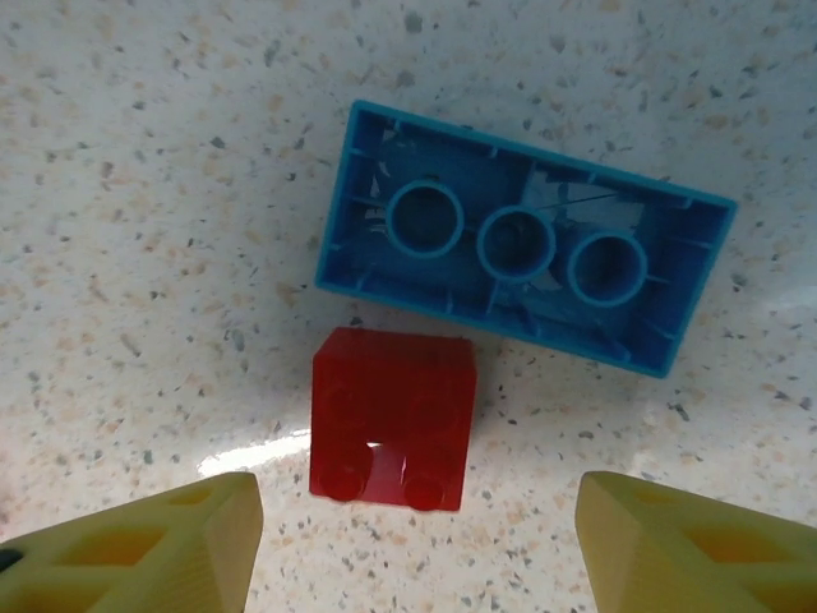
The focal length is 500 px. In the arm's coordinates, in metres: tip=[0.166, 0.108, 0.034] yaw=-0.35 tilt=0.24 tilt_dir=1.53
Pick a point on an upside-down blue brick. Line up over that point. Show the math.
Upside-down blue brick: at (524, 235)
Going straight down, the gripper lands at: (419, 483)
Offset right in the picture ≈ 0.019 m
Offset up in the picture ≈ 0.046 m
Picture right, in the arm's axes = (cos(yaw), sin(yaw)) = (cos(-0.35), sin(-0.35)) = (0.939, -0.343)
Picture up, in the arm's axes = (-sin(yaw), cos(yaw)) = (0.343, 0.939)
Move = offset right × picture right + offset up × picture up = 0.019 × (0.939, -0.343) + 0.046 × (0.343, 0.939) = (0.034, 0.037) m
New position = tip + move = (0.166, 0.108) + (0.034, 0.037) = (0.200, 0.145) m
Length of the move = √(0.034² + 0.037²) = 0.050 m
Lined up to begin with (within 0.02 m)? 0.050 ≥ 0.02, so no
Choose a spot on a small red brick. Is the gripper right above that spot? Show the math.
Small red brick: at (392, 416)
Going straight down, the gripper lands at: (419, 483)
Offset right in the picture ≈ -0.006 m
Offset up in the picture ≈ 0.013 m
Picture right, in the arm's axes = (cos(yaw), sin(yaw)) = (cos(-0.35), sin(-0.35)) = (0.939, -0.343)
Picture up, in the arm's axes = (-sin(yaw), cos(yaw)) = (0.343, 0.939)
Move = offset right × picture right + offset up × picture up = -0.006 × (0.939, -0.343) + 0.013 × (0.343, 0.939) = (-0.001, 0.014) m
New position = tip + move = (0.166, 0.108) + (-0.001, 0.014) = (0.165, 0.122) m
Length of the move = √((-0.001)² + 0.014²) = 0.014 m
Lined up (within 0.02 m)? 0.014 < 0.02, so yes
